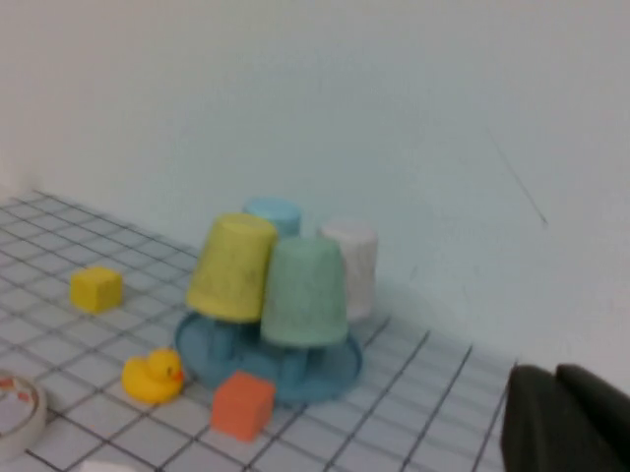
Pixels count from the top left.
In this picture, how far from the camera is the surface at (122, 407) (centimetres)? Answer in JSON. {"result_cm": 46.0}
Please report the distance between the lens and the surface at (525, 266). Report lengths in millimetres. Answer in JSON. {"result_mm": 595}
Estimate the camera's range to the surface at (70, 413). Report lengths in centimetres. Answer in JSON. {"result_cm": 44.9}
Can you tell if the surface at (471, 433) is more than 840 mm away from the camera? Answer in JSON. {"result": false}
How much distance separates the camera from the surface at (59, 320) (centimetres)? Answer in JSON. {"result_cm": 55.6}
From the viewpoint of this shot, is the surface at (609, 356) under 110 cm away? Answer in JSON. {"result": true}
